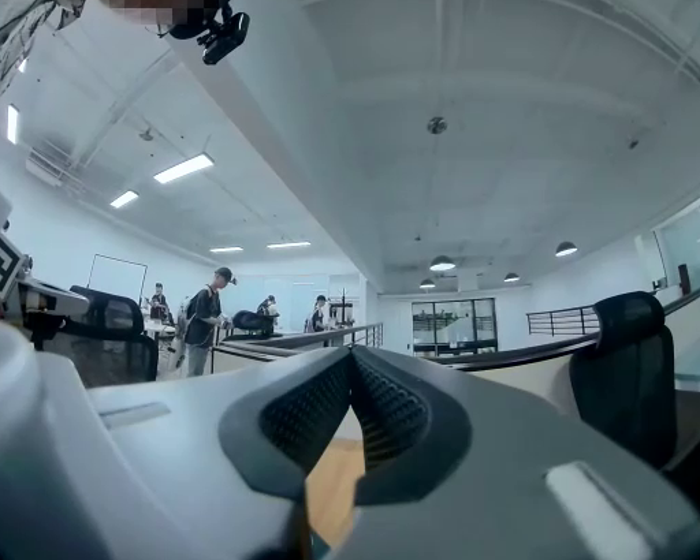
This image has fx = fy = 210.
The distance from the camera to point (423, 308) is six hundred forty-three centimetres.
Of point (502, 137) and point (254, 226), nearest the camera position is point (502, 137).
Measured from the camera, the closer of point (399, 123) and point (425, 310) is point (399, 123).
The camera is separated from point (330, 280) by five hundred fifty-nine centimetres.
Straight-line distance, point (423, 308) to point (425, 310): twelve centimetres.
The photo places point (252, 303) at a depth of five hundred ninety-seven centimetres.
The distance from point (252, 303) to point (254, 226) is two hundred thirty-three centimetres.
